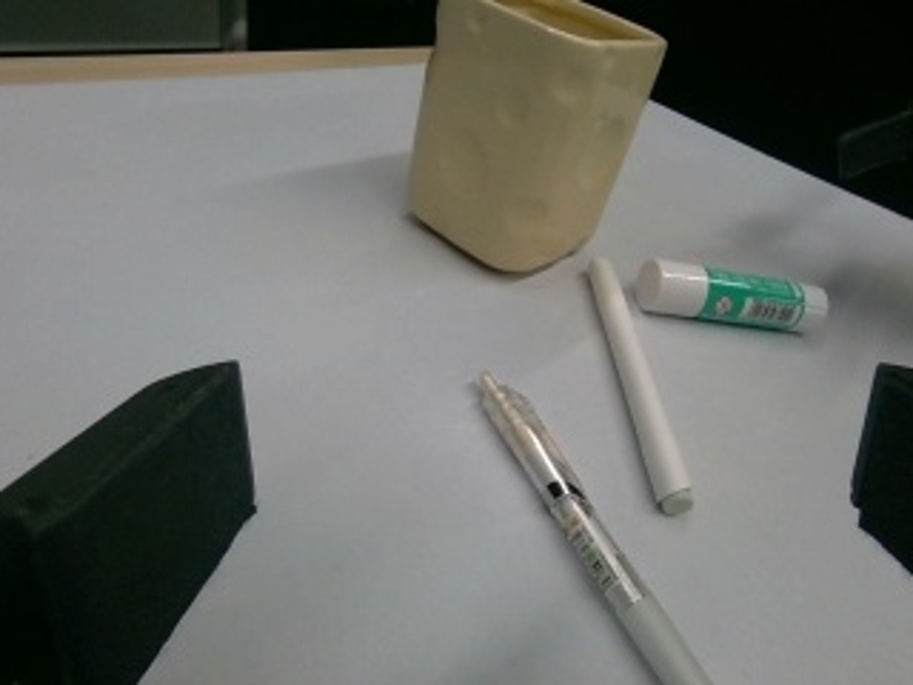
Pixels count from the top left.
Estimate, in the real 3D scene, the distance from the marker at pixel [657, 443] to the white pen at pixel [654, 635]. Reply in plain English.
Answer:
~7 cm
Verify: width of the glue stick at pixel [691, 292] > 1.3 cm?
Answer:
yes
